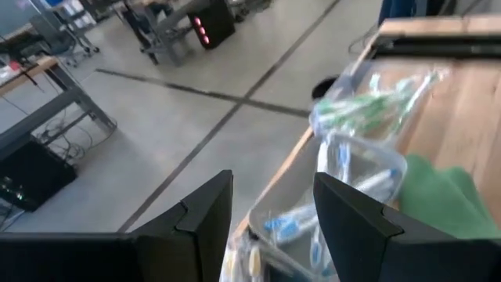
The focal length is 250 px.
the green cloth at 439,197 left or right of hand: Right.
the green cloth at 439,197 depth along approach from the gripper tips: 0.196 m.
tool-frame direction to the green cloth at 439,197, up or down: Down.
